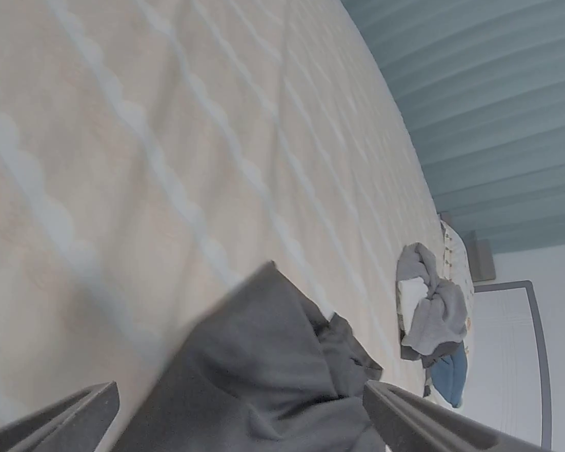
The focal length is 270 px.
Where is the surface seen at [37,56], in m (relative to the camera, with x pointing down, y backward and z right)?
(-0.110, -0.105, -0.140)

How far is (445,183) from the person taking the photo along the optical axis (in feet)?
4.82

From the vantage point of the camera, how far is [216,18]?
24.5cm

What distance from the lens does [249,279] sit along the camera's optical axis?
0.20m

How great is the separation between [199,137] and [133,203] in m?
0.08

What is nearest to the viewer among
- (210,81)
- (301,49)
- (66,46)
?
(66,46)

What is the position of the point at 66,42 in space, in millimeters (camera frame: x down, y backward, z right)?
(-126, -121, -133)

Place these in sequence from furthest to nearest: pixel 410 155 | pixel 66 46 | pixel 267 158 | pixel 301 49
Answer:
pixel 410 155 → pixel 301 49 → pixel 267 158 → pixel 66 46

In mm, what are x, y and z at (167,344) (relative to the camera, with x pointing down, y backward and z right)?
(68, -133, -65)

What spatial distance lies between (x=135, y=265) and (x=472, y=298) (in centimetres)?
159.1

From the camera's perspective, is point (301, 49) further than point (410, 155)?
No

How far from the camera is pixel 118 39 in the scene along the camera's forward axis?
152 millimetres

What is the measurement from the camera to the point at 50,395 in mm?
76

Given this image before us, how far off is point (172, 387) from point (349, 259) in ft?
0.89

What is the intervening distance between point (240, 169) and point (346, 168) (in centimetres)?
22.9

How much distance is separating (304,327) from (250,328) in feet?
0.17

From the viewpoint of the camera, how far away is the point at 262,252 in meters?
0.21

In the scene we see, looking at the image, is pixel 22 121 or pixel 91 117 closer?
pixel 22 121

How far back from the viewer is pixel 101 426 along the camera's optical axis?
0.194 feet

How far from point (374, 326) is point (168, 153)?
35.2 cm

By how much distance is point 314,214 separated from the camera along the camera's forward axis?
0.964ft

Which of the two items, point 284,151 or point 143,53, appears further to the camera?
point 284,151

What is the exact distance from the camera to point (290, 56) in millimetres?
350
